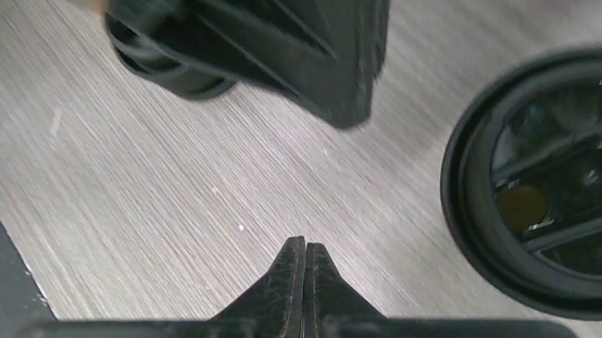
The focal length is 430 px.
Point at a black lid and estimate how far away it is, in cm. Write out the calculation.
Pixel: (551, 183)
Opposite edges: (549, 57), (549, 311)
Apparent size = 311 - 57 = 254 px
Actual size ≈ 8.2 cm
Depth = focal length * actual size / apparent size = 430 * 8.2 / 254 = 13.9 cm
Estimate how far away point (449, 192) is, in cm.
14.3
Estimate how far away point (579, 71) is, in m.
0.127
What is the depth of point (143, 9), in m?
0.098
